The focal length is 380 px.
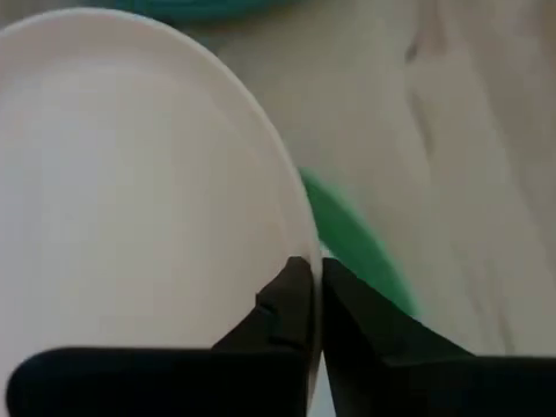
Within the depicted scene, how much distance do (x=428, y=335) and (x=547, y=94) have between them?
0.23 metres

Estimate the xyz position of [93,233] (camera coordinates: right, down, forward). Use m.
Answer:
(-0.068, 0.009, 0.136)

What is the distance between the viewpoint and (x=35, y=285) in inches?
5.51

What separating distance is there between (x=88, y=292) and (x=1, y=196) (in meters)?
0.05

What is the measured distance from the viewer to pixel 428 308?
19.4 cm

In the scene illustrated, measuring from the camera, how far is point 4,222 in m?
0.14

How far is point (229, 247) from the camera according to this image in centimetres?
12.1

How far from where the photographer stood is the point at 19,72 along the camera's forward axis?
0.13m

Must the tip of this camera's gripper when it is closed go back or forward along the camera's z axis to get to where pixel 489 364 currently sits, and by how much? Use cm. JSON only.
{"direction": "back", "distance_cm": 7.5}

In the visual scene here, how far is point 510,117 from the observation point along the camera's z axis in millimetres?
223

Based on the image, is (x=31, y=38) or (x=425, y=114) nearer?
(x=31, y=38)

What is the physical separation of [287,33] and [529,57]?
0.493 ft

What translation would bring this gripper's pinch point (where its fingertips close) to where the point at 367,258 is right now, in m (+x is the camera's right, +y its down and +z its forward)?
(0.035, 0.003, 0.066)

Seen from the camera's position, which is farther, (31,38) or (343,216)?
(343,216)

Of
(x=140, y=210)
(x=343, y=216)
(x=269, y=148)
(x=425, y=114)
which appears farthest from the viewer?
(x=425, y=114)

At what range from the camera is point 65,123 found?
5.22 inches

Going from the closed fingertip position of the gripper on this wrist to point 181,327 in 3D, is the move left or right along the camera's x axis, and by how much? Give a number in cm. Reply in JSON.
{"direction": "left", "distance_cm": 4.0}

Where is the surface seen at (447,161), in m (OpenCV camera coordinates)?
(0.096, -0.027, 0.216)

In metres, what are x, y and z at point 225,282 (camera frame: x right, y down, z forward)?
(-0.017, 0.024, 0.121)

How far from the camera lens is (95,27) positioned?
0.389 feet

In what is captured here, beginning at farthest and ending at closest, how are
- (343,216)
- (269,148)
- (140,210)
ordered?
(343,216)
(140,210)
(269,148)

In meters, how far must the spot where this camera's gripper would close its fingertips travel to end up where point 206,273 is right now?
0.03

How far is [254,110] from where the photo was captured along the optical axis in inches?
4.30

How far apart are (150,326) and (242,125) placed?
7.7 cm

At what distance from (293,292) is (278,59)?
0.631 ft

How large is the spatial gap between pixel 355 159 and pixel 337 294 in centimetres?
14.9
